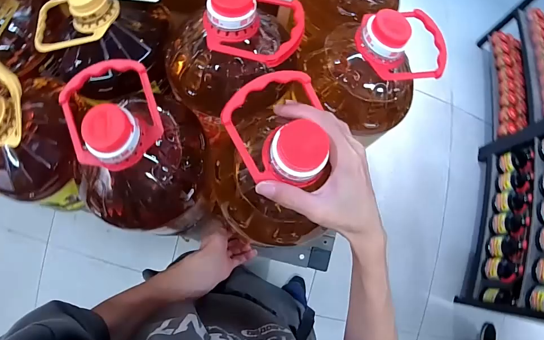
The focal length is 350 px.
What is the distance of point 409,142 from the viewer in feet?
5.33

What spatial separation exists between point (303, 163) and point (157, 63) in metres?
0.28

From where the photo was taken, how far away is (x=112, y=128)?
10.07 inches

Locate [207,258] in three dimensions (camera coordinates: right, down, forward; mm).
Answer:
(-85, 117, 443)

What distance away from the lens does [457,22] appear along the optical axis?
201.0cm

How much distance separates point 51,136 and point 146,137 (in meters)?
0.17

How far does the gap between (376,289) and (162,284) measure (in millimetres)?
261

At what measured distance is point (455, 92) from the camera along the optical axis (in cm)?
179.3

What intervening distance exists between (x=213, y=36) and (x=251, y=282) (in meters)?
0.39

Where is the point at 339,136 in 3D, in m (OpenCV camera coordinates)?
(0.059, -0.030, 0.299)

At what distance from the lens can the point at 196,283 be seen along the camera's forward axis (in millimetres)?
424

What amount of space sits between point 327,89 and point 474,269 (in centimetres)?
155.5

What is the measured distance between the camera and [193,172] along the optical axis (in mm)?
378

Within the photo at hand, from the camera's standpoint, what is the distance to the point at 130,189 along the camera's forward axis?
38.2 centimetres

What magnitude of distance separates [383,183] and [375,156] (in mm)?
128

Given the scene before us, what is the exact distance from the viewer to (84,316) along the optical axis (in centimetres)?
32.5

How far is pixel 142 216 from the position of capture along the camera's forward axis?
39.1 centimetres

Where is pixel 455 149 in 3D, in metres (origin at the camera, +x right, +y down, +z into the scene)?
(0.996, -0.141, 1.691)
